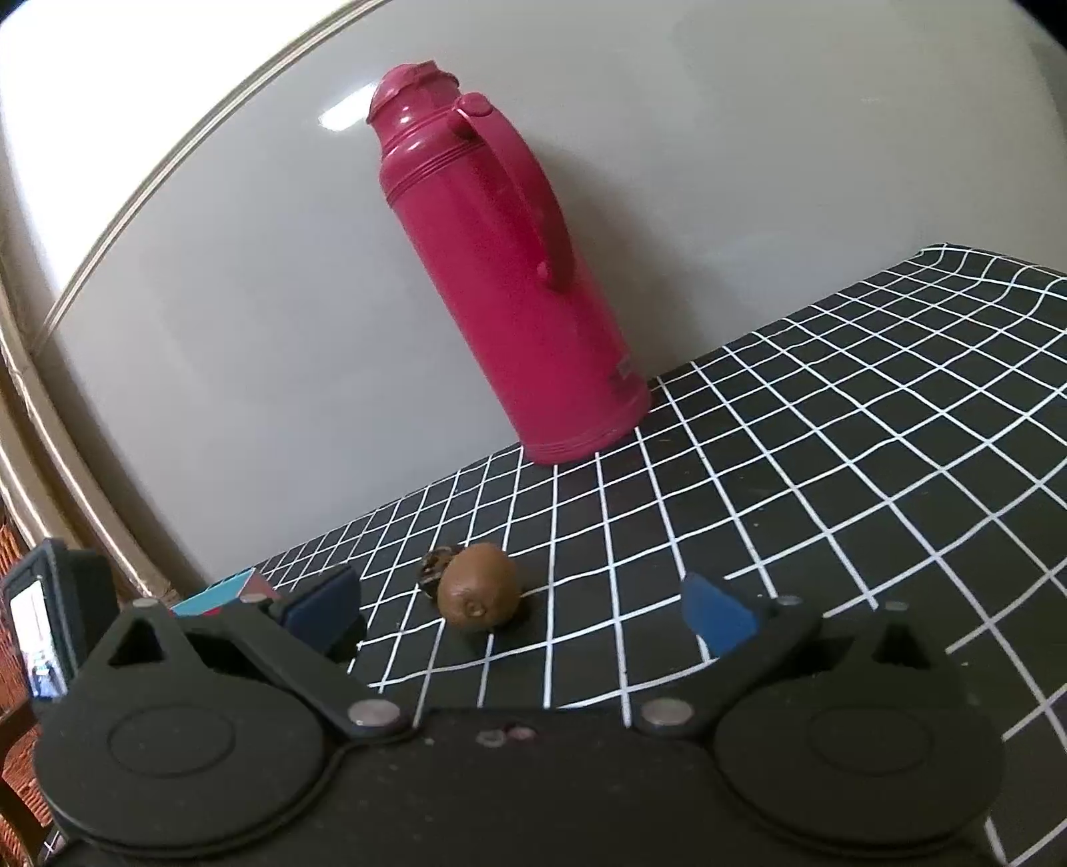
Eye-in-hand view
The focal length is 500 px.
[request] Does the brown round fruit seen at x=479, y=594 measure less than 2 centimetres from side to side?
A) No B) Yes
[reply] A
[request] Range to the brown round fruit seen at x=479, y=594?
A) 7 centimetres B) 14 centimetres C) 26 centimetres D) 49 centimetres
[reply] C
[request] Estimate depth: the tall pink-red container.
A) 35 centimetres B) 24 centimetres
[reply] A
